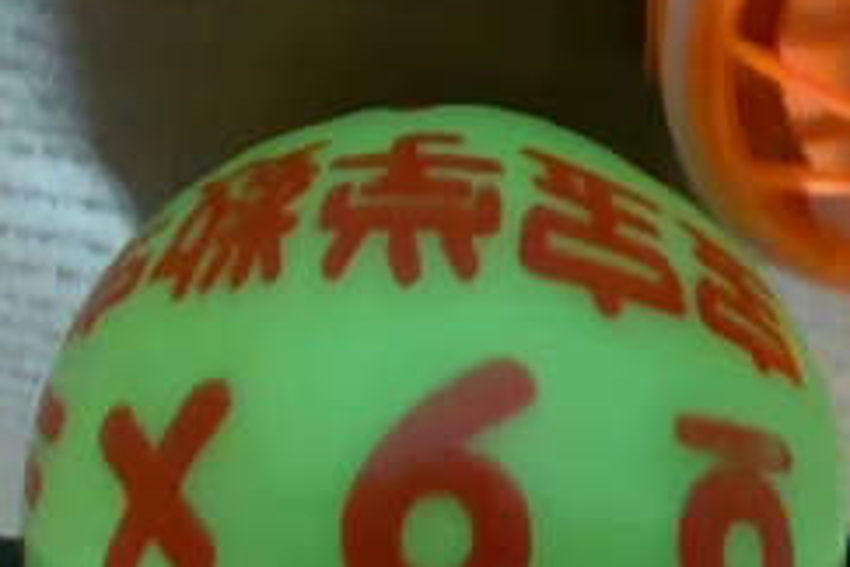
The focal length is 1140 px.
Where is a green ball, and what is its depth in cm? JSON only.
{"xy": [438, 495], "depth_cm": 6.7}
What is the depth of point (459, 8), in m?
0.105
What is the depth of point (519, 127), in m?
0.089
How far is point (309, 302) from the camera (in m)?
0.073
